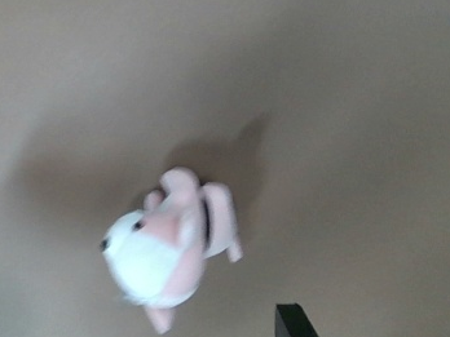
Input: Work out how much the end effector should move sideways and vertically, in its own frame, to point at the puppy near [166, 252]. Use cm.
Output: It's 2.0 cm to the right and 11.2 cm down in the gripper's frame.
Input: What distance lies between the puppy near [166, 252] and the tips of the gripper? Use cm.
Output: Something like 37.8 cm.
